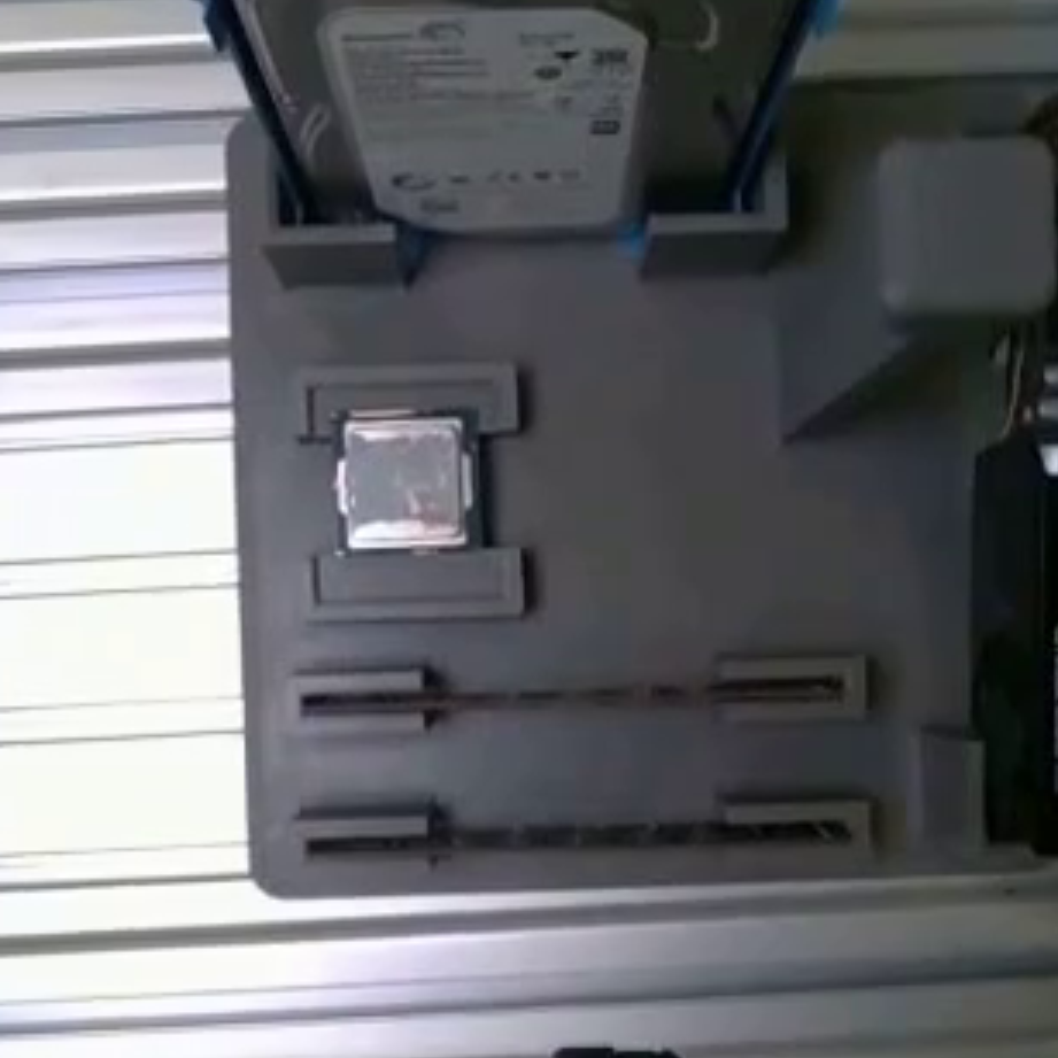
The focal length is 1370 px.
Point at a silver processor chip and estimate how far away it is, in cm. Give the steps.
Location: (401, 466)
Opposite edges: (339, 484), (473, 484)
Span in pixels = 473 - 339 = 134 px
True span: about 3.4 cm
Distance = focal length * true span / span in pixels = 1370 * 3.4 / 134 = 34.8 cm
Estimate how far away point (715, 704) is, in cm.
35.1
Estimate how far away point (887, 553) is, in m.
0.359
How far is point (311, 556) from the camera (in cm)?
35.1
